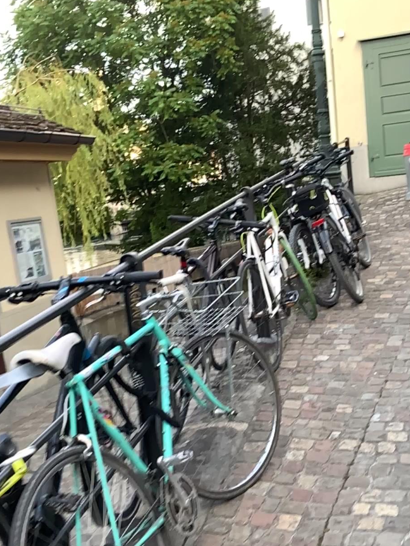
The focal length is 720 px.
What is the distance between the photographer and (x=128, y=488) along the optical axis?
2.16 metres

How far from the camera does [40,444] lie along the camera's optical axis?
6.40ft

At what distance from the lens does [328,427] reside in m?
3.37

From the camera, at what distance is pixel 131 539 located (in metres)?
2.08

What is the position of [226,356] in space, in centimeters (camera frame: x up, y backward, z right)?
(-35, -301, 9)

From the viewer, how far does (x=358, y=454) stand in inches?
120

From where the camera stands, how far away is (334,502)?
271 centimetres

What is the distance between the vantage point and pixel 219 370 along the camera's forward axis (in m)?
3.09

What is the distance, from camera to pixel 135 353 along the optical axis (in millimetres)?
2579

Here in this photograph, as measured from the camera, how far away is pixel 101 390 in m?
2.31

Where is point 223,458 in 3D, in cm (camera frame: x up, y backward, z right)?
(-81, -312, 8)
